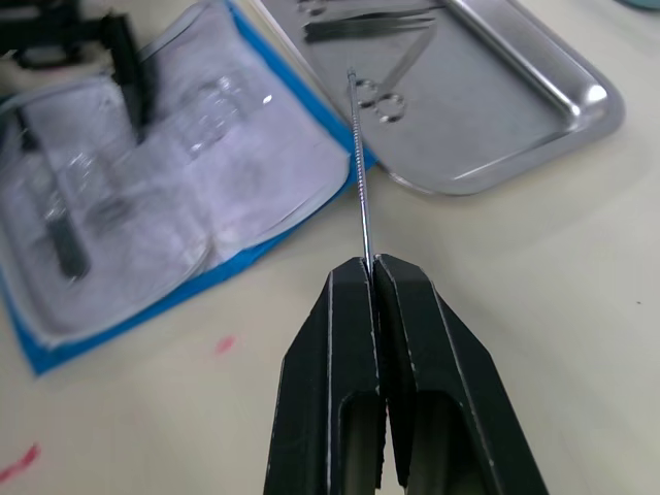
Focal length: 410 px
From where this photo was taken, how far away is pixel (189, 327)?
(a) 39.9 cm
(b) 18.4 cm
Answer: (b) 18.4 cm
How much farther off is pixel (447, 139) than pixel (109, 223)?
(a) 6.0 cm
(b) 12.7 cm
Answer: (a) 6.0 cm
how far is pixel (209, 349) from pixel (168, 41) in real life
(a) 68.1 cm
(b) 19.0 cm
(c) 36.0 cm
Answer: (b) 19.0 cm
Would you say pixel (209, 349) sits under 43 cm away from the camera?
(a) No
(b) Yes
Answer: (b) Yes
